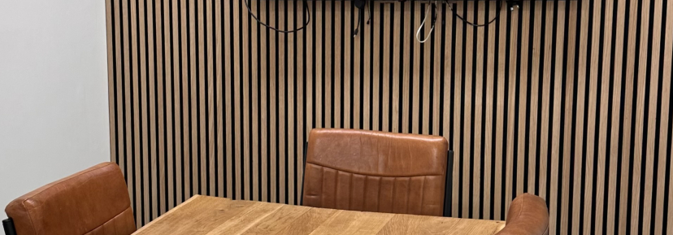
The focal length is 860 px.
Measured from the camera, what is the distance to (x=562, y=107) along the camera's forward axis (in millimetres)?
3889

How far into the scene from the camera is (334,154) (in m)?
3.33

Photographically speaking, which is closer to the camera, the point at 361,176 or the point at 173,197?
the point at 361,176

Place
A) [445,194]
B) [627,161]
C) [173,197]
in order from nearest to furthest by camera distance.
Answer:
[445,194] → [627,161] → [173,197]

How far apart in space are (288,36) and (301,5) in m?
0.17

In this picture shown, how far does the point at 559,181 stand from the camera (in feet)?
13.1

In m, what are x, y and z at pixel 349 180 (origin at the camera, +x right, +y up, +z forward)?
(0.05, -0.24, 3.31)

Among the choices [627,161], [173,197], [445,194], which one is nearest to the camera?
[445,194]

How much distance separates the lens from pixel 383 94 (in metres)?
4.09

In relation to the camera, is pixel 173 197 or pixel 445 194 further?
pixel 173 197

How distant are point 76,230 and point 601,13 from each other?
2381 mm

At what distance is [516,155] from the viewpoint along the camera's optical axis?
4.00 metres

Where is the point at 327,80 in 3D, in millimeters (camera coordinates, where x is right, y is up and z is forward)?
(-46, 181, 4166)

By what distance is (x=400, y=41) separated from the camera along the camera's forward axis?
13.1 feet

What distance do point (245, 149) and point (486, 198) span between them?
122 cm

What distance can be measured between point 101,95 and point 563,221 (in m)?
2.42

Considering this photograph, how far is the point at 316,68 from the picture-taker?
13.7 ft

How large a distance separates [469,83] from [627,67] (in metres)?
0.67

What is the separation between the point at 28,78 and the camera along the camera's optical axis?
12.7ft

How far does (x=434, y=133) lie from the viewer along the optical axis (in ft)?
13.3

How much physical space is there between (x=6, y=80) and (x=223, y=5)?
3.63 ft

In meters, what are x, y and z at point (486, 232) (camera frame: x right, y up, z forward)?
(0.46, -0.36, 2.71)

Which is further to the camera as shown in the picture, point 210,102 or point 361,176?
point 210,102
